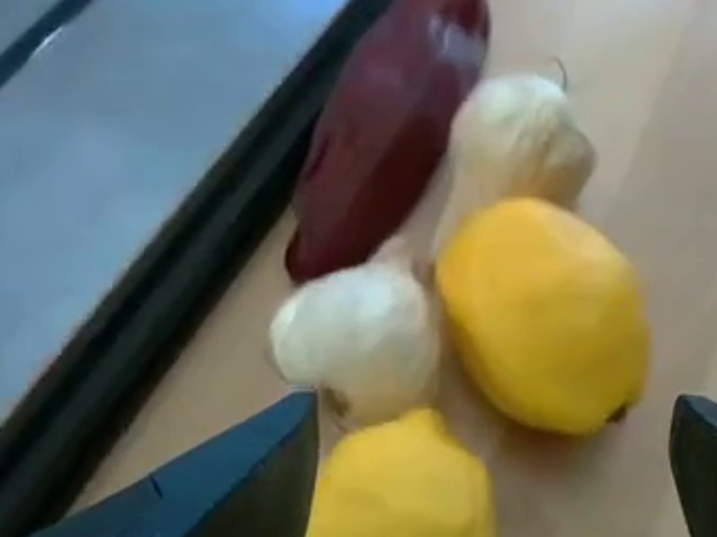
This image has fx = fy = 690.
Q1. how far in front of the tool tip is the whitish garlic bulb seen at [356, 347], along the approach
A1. In the pointing direction, the distance still to close between the jaws and the whitish garlic bulb seen at [356, 347] is 5.7 cm.

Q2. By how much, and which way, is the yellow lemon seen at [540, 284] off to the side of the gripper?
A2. For the fingers to line up with the yellow lemon seen at [540, 284], the hand should shift 1.4 cm to the right.

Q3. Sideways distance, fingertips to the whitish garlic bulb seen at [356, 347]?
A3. The lateral offset of the whitish garlic bulb seen at [356, 347] from the gripper fingertips is 3.1 cm to the left.

